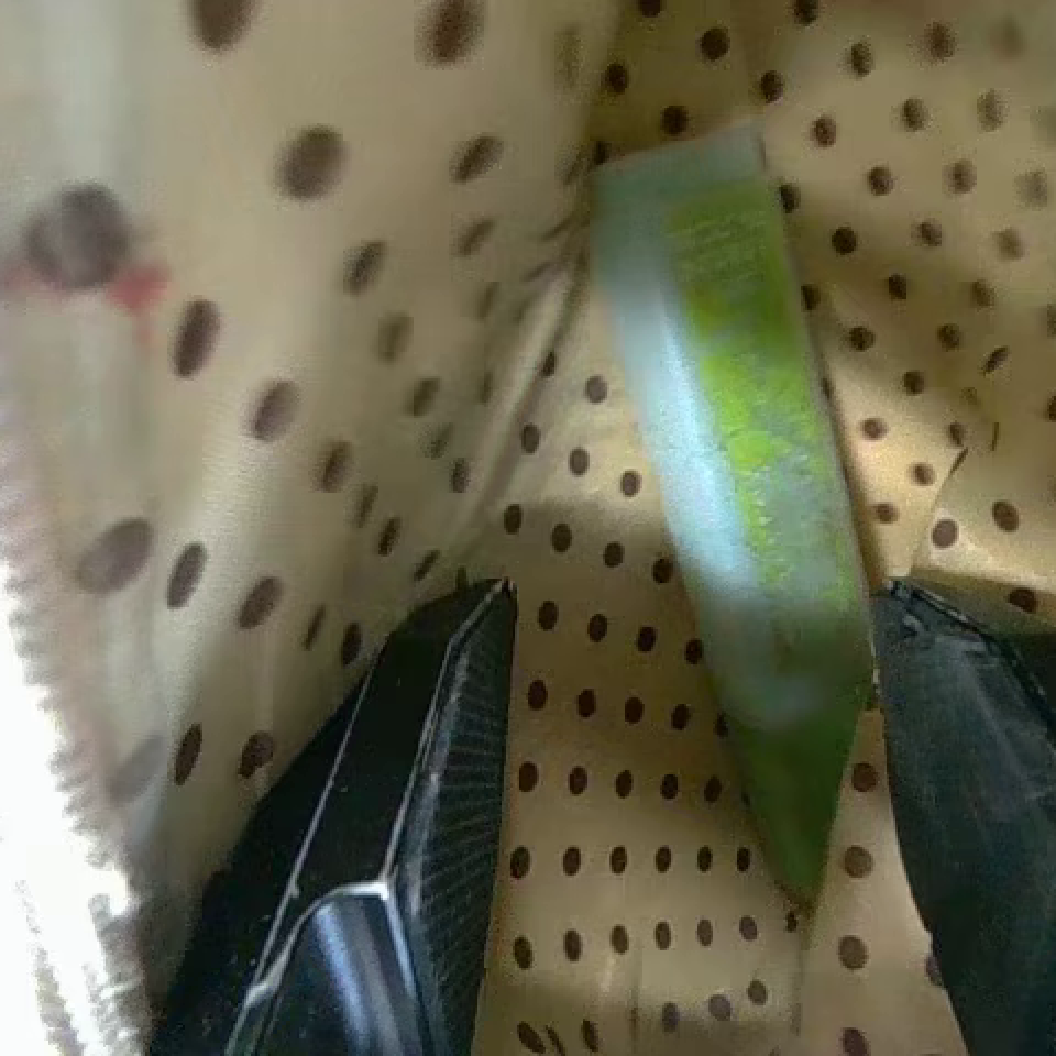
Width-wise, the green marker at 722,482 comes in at 2.2 centimetres.
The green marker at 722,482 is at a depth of 10.4 centimetres.
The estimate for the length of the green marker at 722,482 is 7.9 centimetres.
